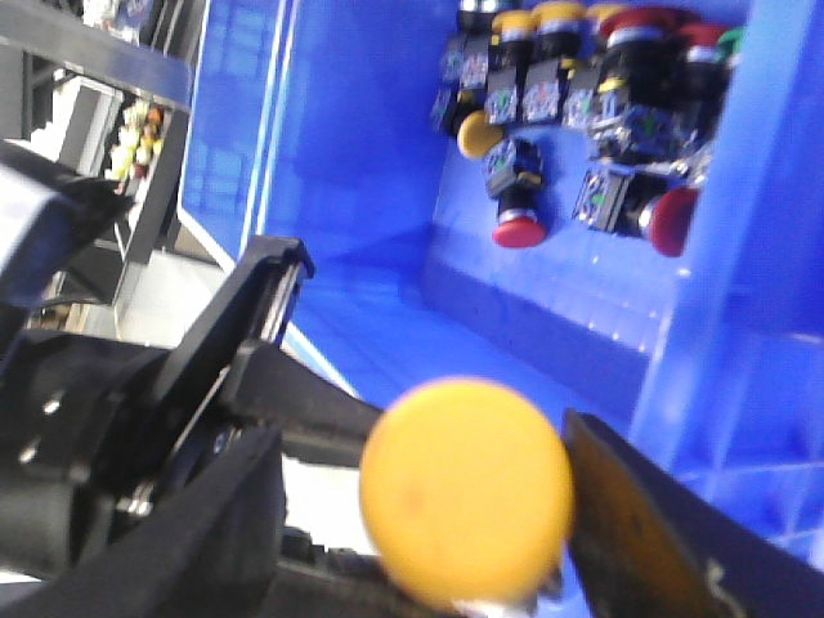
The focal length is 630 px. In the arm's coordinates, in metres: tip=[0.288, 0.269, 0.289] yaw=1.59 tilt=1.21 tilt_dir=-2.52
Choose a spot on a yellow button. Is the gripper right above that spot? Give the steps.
Yellow button: at (468, 475)
Going straight down, the gripper lands at: (420, 466)
Offset right in the picture ≈ 0.014 m
Offset up in the picture ≈ -0.004 m
Picture right, in the arm's axes = (cos(yaw), sin(yaw)) = (cos(1.59), sin(1.59)) = (-0.019, 1.000)
Picture up, in the arm's axes = (-sin(yaw), cos(yaw)) = (-1.000, -0.019)
Move = offset right * picture right + offset up * picture up = 0.014 * (-0.019, 1.000) + (-0.004) * (-1.000, -0.019) = (0.004, 0.014) m
Target = tip + move = (0.288, 0.269) + (0.004, 0.014) = (0.292, 0.283) m
Distance to move = sqrt(0.004^2 + 0.014^2) = 0.015 m
Lined up (within 0.02 m)? 0.015 < 0.02, so yes
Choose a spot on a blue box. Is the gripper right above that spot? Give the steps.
Blue box: at (693, 350)
Going straight down, the gripper lands at: (420, 466)
Offset right in the picture ≈ 0.013 m
Offset up in the picture ≈ 0.036 m
Picture right, in the arm's axes = (cos(yaw), sin(yaw)) = (cos(1.59), sin(1.59)) = (-0.019, 1.000)
Picture up, in the arm's axes = (-sin(yaw), cos(yaw)) = (-1.000, -0.019)
Move = offset right * picture right + offset up * picture up = 0.013 * (-0.019, 1.000) + 0.036 * (-1.000, -0.019) = (-0.036, 0.012) m
Target = tip + move = (0.288, 0.269) + (-0.036, 0.012) = (0.252, 0.281) m
Distance to move = sqrt((-0.036)^2 + 0.012^2) = 0.038 m
Lined up (within 0.02 m)? 0.038 >= 0.02, so no
